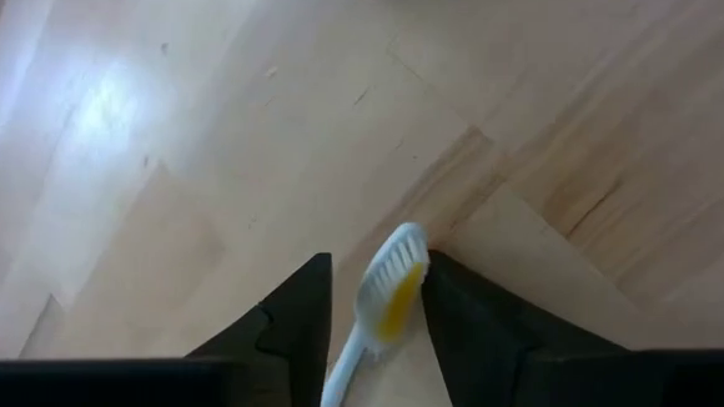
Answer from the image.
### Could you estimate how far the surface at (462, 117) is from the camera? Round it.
10 centimetres.

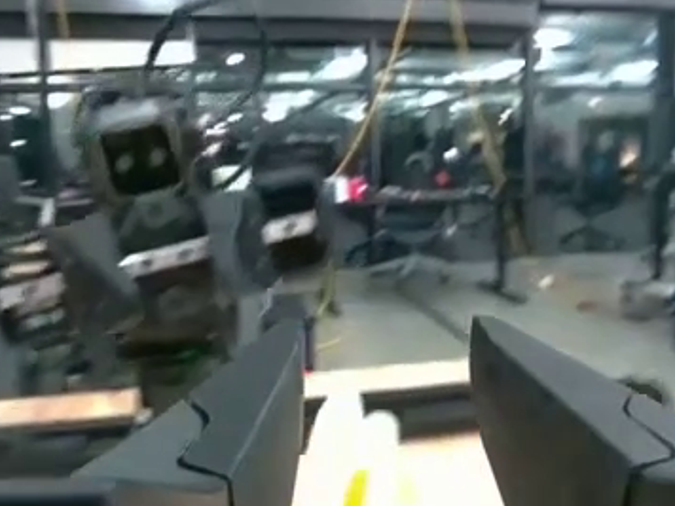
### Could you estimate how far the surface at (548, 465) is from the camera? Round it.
8 centimetres.

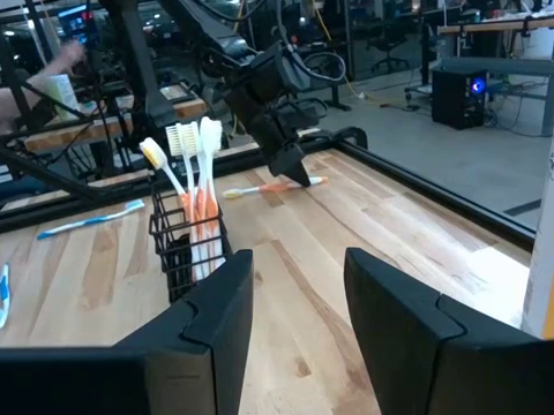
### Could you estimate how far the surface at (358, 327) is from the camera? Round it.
9 centimetres.

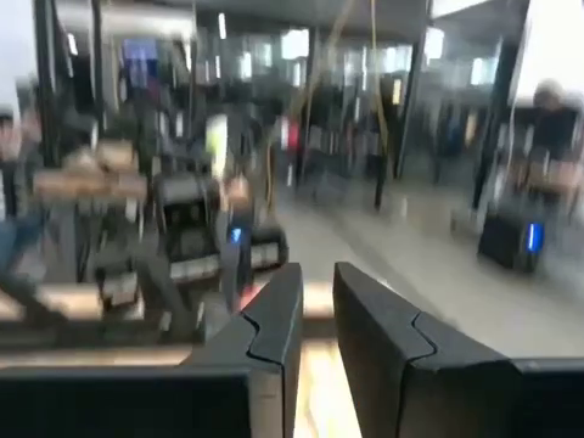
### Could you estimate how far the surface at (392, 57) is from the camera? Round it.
419 centimetres.

